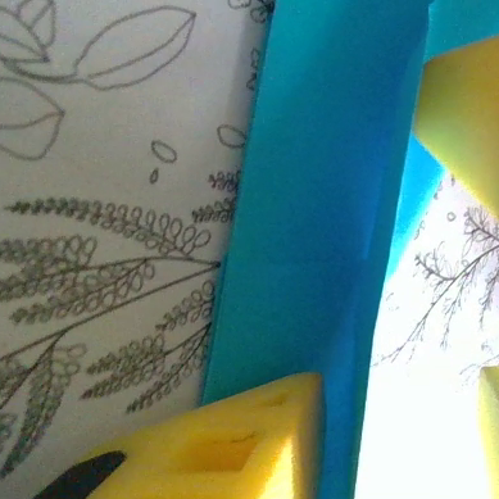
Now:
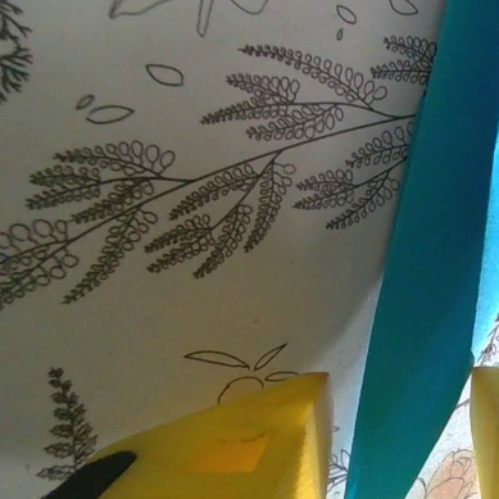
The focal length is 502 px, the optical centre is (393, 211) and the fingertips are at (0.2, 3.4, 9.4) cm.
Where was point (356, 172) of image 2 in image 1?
[169, 336]
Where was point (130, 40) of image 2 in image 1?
out of view
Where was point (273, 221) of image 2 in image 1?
[50, 423]
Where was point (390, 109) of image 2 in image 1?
[213, 255]
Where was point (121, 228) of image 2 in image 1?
out of view
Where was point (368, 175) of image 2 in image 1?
[184, 335]
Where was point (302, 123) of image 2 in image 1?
[97, 291]
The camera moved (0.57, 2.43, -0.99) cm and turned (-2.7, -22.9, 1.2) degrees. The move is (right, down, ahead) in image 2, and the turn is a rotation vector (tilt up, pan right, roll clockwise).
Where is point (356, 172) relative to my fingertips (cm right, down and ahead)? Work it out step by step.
Match in image 1: (169, 336)
Lens distortion: small
With the camera's turn undone = (169, 336) rotated by (2.7, 22.9, -1.2) degrees = (386, 304)
Parallax in y = 304 − 172 = 132 px
Pixels from centre = 304 − 211 = 93 px
Depth = (focal length × move down − pixels from centre × move ahead) / parallax = (502 × 2.43 − 93 × (-0.99)) / 132 = (1219.86 − (-92.07)) / 132 = 1311.93 / 132 = 9.9 cm
Right of the camera = (x − centre x) × depth / focal length = (356 − 393) × 9.9 / 502 = -0.7 cm
Down from the camera = (y − centre y) × depth / focal length = (172 − 211) × 9.9 / 502 = -0.8 cm
From the fingertips = (right, down, depth) − fingertips = (-0.7, -0.8, 9.9) − (0.2, 3.4, 9.4) = (-0.9, -4.2, 0.5) cm
Between the fingers? no
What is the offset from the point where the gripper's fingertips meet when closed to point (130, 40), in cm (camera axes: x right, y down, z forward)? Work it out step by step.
Match in image 1: out of view, so can't triangulate
Depth ≈ 7.5 cm
Right of the camera = (x − centre x) × depth / focal length = (130 − 393) × 7.5 / 502 = -3.9 cm
Down from the camera = (y − centre y) × depth / focal length = (40 − 211) × 7.5 / 502 = -2.6 cm
From the fingertips = (right, down, depth) − fingertips = (-3.9, -2.6, 7.5) − (0.2, 3.4, 9.4) = (-4.1, -6.0, -1.9) cm
Between the fingers? no
